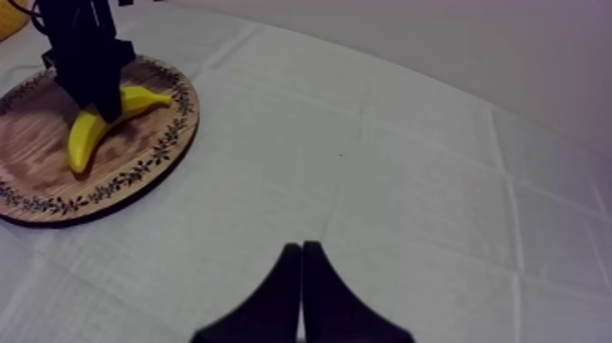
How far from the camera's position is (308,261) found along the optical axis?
9.9 centimetres

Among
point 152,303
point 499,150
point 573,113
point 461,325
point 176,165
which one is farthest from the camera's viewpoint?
point 573,113

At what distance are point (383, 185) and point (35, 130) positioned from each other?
41.0 centimetres

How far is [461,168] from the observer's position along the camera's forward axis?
0.438m

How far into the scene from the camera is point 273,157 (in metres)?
0.376

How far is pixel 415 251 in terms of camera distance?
330 millimetres

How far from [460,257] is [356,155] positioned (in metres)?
0.164

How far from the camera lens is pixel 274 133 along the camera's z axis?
1.323ft

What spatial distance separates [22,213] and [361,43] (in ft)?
1.854

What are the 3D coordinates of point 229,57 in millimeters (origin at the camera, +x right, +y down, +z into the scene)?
(-129, -172, 500)

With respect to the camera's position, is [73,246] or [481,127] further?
[481,127]

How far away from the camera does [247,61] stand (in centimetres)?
50.2

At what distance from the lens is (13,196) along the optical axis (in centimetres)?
24.7

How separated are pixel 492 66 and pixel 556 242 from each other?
336 mm

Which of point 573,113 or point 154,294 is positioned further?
point 573,113

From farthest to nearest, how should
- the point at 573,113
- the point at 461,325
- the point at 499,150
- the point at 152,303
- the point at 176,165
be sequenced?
1. the point at 573,113
2. the point at 499,150
3. the point at 176,165
4. the point at 461,325
5. the point at 152,303

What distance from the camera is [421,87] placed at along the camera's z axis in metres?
0.565

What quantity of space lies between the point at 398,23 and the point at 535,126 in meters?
0.328

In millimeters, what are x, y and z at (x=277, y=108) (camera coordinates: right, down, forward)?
(-49, -81, 437)

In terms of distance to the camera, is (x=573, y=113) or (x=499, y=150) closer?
(x=499, y=150)

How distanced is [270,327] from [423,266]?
0.935 feet

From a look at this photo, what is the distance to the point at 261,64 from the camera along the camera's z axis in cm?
50.3

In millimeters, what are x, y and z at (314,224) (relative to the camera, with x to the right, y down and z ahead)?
(-2, 48, 326)
